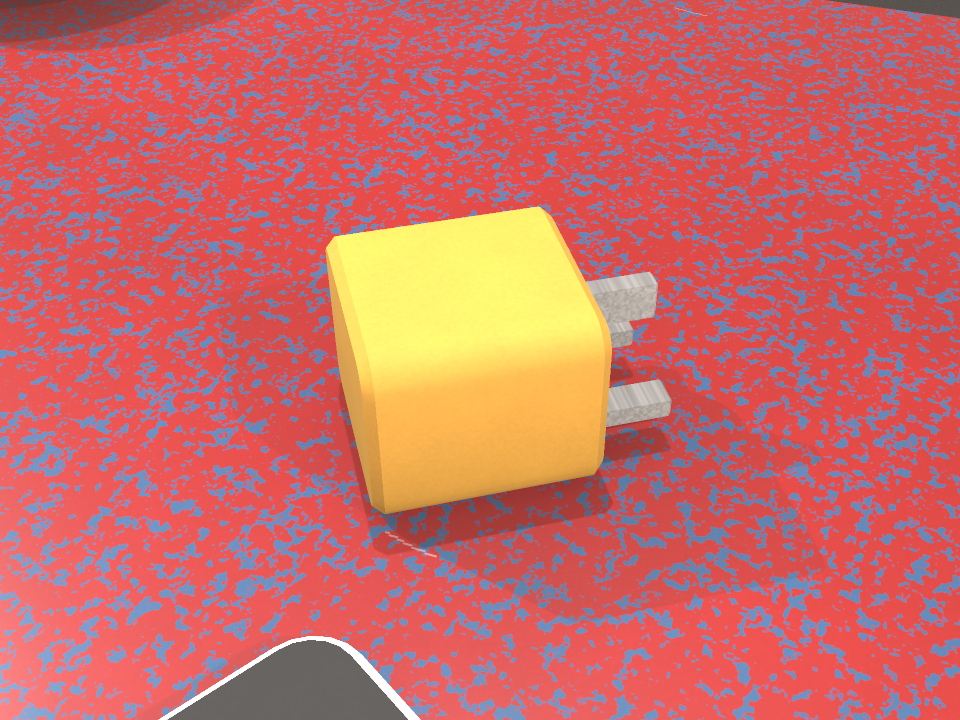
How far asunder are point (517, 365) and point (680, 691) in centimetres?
6.0

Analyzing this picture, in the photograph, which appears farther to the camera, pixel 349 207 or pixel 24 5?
pixel 24 5

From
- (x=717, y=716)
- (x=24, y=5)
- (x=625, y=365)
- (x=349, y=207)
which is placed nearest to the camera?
(x=717, y=716)

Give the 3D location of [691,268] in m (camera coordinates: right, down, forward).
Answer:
(0.049, -0.021, 0.284)

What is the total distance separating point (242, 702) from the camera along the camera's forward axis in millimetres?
187

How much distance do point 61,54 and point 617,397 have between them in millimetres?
228

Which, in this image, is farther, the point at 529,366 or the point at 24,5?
the point at 24,5

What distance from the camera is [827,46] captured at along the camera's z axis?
1.210 feet

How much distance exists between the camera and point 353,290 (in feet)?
0.710

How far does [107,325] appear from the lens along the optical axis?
10.63 inches

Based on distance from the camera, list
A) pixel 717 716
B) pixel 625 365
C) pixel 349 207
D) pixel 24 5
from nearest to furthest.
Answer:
pixel 717 716, pixel 625 365, pixel 349 207, pixel 24 5

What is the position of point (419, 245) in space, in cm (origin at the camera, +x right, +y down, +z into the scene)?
(-1.1, -2.1, 22.7)

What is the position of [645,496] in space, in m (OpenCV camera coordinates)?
(0.031, 0.026, 0.230)

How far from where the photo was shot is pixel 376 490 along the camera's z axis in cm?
21.8

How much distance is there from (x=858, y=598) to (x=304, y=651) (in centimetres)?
9.5

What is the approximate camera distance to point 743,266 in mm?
284

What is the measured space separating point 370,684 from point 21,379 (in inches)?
4.50

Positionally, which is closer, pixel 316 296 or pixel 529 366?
pixel 529 366

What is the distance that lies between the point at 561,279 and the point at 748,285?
3.02 inches

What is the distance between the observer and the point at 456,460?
21.7 cm

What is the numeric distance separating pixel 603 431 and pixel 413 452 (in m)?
0.036

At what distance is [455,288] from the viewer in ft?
0.711

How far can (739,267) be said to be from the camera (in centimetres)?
28.4
